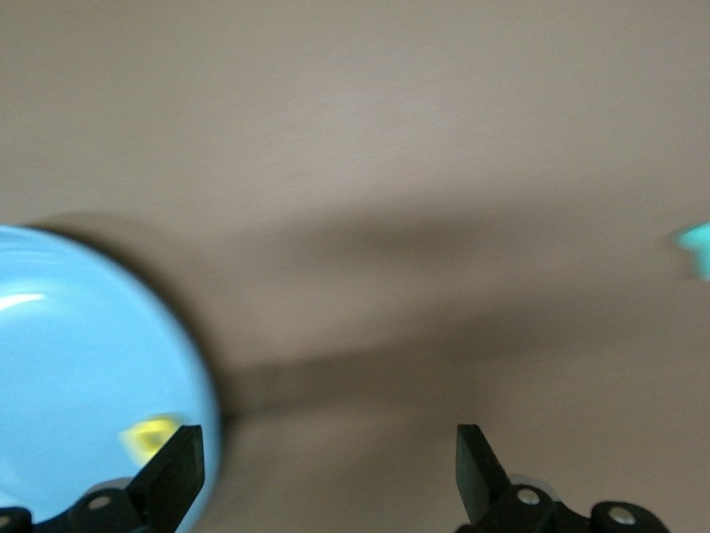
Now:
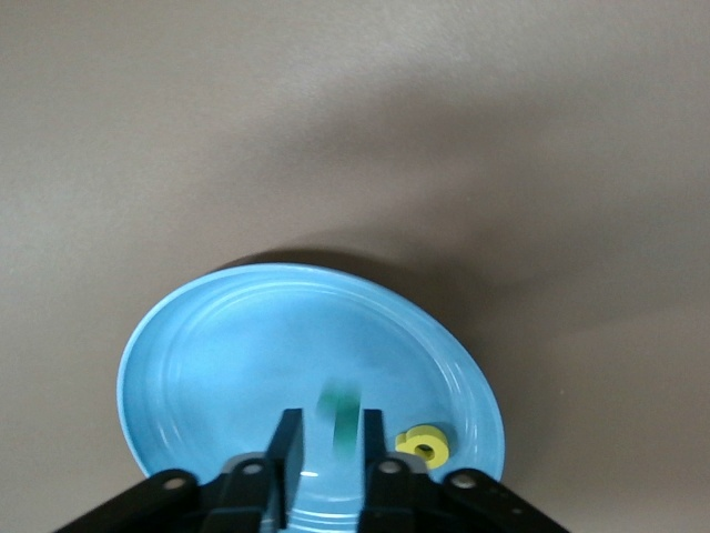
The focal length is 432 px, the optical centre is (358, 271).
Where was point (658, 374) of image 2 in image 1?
[355, 376]
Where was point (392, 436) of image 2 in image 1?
[120, 427]
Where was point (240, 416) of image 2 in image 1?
out of view
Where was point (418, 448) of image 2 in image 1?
[142, 438]
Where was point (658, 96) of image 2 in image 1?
[326, 126]
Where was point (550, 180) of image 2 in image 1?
[251, 186]
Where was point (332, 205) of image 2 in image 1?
[71, 190]
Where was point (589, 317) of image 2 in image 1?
[292, 314]
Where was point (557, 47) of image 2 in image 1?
[249, 79]
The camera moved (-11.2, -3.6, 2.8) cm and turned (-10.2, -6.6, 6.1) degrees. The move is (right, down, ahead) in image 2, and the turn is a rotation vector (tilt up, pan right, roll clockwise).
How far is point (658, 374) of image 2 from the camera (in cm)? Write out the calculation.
Match in image 1: (355, 376)
Lens distortion: small
Without the rotation = (355, 376) rotated by (10.2, 6.6, -6.1) degrees = (411, 295)
Shift in x = 411 - 658 = -247 px
Pixels from centre = 411 - 358 = 53 px
Depth = (focal length * move right - pixels from centre * move ahead) / shift = (432 * (-11.2) - 53 * 2.8) / (-247) = (-4838.4 - 148.4) / (-247) = -4986.8 / (-247) = 20.2 cm
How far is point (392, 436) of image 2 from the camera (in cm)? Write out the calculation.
Match in image 1: (120, 427)
Lens distortion: small
Without the rotation = (120, 427) rotated by (10.2, 6.6, -6.1) degrees = (203, 358)
Shift in x = 203 - 392 = -189 px
Pixels from centre = 203 - 358 = -155 px
Depth = (focal length * move right - pixels from centre * move ahead) / shift = (432 * (-11.2) - (-155) * 2.8) / (-189) = (-4838.4 - (-434)) / (-189) = -4404.4 / (-189) = 23.3 cm
